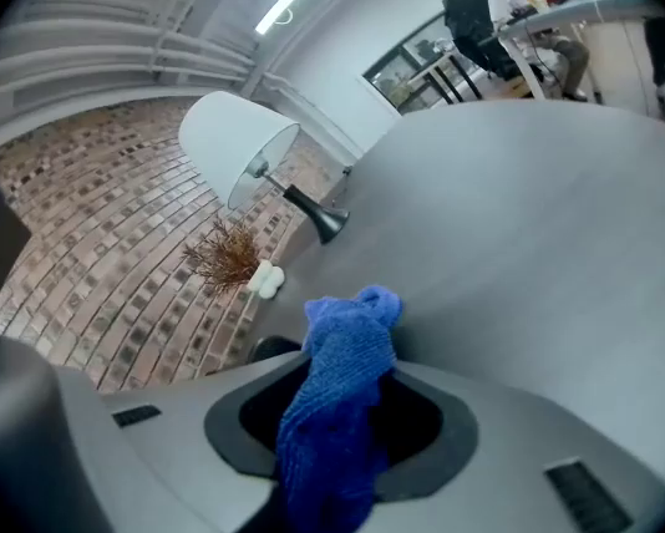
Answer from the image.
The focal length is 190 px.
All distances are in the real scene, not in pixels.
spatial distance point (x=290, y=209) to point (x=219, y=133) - 111.6 centimeters
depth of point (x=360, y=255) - 25.5 centimeters
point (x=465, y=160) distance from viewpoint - 17.5 centimeters
